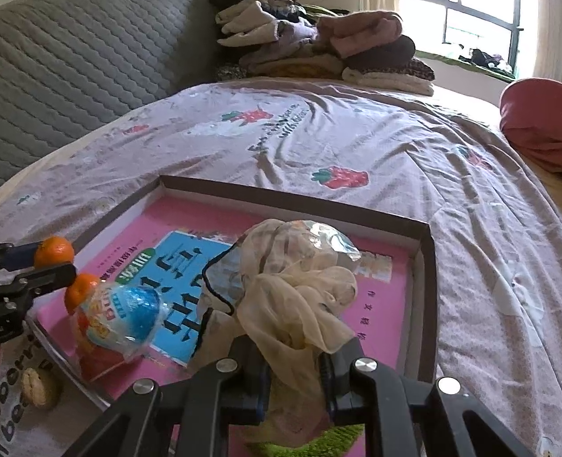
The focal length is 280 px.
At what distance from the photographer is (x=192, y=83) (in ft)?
3.450

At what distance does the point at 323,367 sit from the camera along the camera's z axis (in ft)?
0.253

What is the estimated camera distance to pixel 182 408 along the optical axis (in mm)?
62

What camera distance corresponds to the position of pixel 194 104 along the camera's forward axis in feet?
2.188

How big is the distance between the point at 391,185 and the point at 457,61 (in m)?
2.630

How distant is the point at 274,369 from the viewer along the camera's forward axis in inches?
3.16

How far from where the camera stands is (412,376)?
13.0cm

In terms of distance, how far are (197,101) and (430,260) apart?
2.341ft

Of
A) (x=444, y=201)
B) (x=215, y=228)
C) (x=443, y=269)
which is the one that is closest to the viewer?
(x=443, y=269)

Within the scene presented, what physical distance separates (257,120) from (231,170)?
0.205 meters

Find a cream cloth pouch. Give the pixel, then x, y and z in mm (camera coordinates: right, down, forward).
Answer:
(299,283), at (7, 21, 104)

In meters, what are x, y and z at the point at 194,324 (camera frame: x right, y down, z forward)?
(-0.061, 0.066, 0.177)

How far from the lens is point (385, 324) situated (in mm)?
170

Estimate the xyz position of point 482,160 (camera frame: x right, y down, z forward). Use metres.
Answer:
(0.361, -0.130, 0.385)

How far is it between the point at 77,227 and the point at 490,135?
74.6 cm

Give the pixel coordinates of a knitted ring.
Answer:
[313, 450]

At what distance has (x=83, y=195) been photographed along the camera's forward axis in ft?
1.118

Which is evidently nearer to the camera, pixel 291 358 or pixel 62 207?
pixel 291 358
